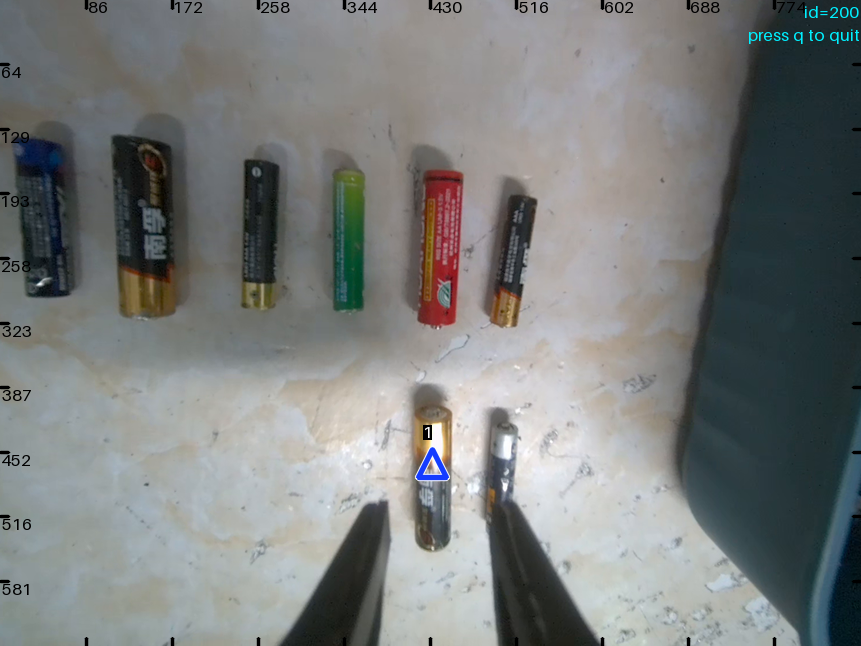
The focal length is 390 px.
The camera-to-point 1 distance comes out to 0.14 metres.
